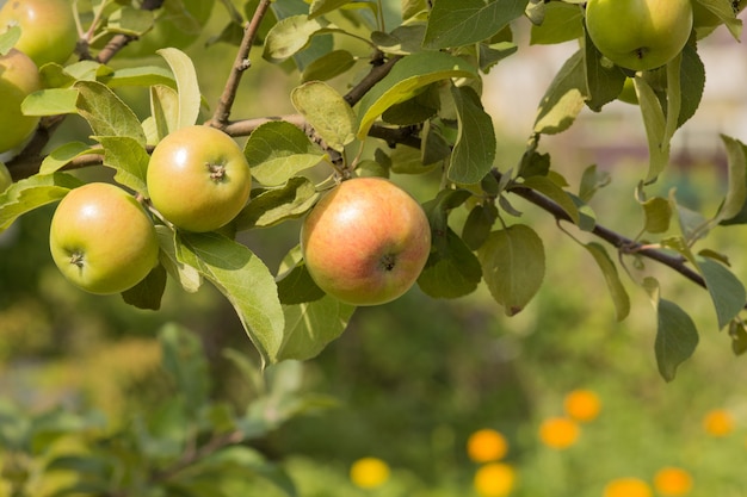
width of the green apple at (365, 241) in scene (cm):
7.0
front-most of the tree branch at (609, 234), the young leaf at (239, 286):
young leaf
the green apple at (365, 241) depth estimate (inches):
29.6
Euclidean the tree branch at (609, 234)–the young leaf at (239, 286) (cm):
28.5
